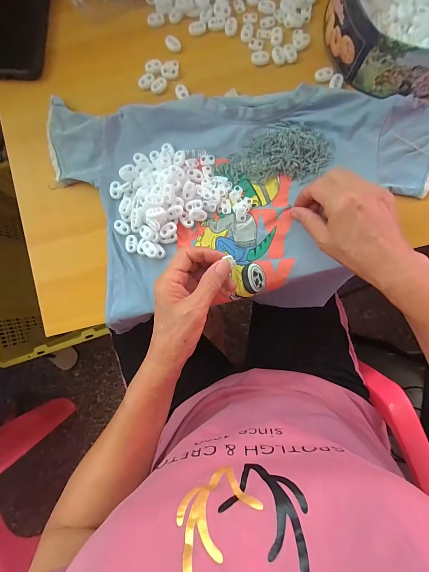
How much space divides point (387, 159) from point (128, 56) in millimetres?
358

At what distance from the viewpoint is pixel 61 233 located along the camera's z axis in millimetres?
367

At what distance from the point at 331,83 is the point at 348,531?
443mm

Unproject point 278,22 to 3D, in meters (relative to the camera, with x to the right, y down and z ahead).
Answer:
(0.082, -0.337, 0.354)

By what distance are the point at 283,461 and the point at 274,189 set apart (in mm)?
292

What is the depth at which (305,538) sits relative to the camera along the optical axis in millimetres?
159

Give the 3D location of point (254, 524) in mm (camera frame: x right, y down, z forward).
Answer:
(24, 144, 167)

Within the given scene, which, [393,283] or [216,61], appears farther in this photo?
[216,61]

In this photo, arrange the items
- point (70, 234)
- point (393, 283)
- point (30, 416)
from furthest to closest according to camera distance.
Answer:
point (30, 416)
point (70, 234)
point (393, 283)

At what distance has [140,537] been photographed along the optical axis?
0.178 meters

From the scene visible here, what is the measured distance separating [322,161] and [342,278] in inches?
6.10

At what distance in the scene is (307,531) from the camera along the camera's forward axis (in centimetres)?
16.1

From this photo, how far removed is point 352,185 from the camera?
0.925 ft

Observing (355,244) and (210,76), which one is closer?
(355,244)

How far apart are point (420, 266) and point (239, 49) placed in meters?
0.341

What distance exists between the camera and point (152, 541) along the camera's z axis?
172 mm

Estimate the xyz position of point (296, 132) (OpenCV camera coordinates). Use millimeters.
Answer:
(102, -191, 346)

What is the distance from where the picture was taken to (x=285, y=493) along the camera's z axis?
0.177 metres

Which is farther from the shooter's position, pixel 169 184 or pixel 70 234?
pixel 70 234

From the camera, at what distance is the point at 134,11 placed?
1.184 ft

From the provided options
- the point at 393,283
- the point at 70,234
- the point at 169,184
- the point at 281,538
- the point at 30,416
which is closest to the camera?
the point at 281,538

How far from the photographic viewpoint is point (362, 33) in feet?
0.969

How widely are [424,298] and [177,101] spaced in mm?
352
